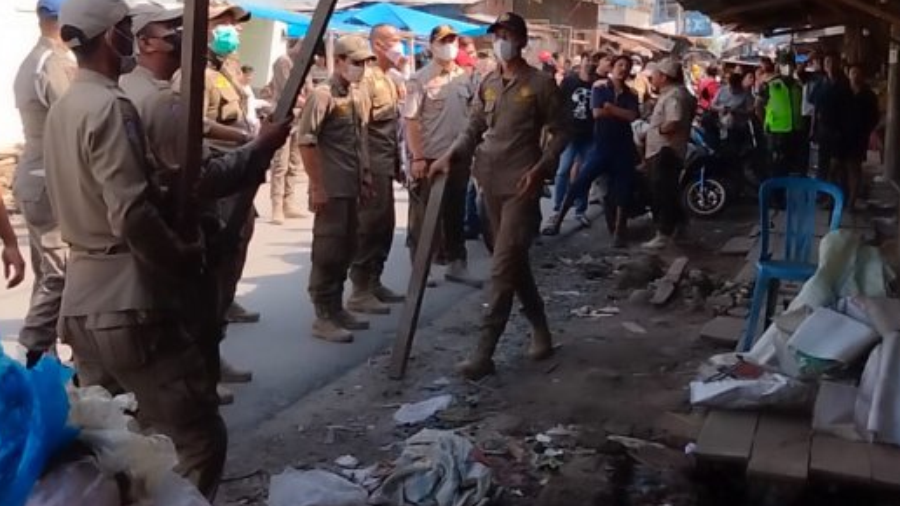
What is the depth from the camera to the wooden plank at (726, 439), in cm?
379.3
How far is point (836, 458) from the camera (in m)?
3.484
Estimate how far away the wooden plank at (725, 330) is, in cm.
607.4
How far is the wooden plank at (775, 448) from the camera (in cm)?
365.0
